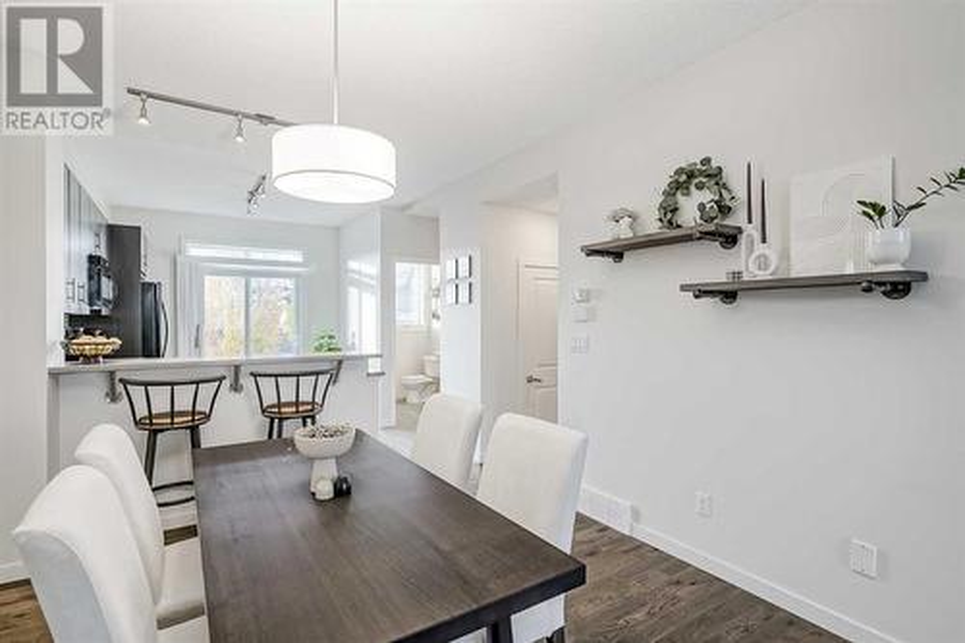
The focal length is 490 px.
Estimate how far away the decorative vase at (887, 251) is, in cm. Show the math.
Endpoints: (864, 248), (910, 248)
Real span ≈ 16.8 cm
Apparent span = 910 - 864 = 46 px
Distance from the camera = focal length × real span / apparent span = 490 × 16.8 / 46 = 179.0 cm
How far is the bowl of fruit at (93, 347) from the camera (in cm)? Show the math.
Endpoints: (64, 345), (121, 345)
Real span ≈ 34.0 cm
Apparent span = 121 - 64 = 57 px
Distance from the camera = focal length × real span / apparent span = 490 × 34.0 / 57 = 292.3 cm
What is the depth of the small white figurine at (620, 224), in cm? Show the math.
Endpoints: (606, 218), (638, 218)
Real span ≈ 18.7 cm
Apparent span = 638 - 606 = 32 px
Distance from the camera = focal length × real span / apparent span = 490 × 18.7 / 32 = 286.3 cm
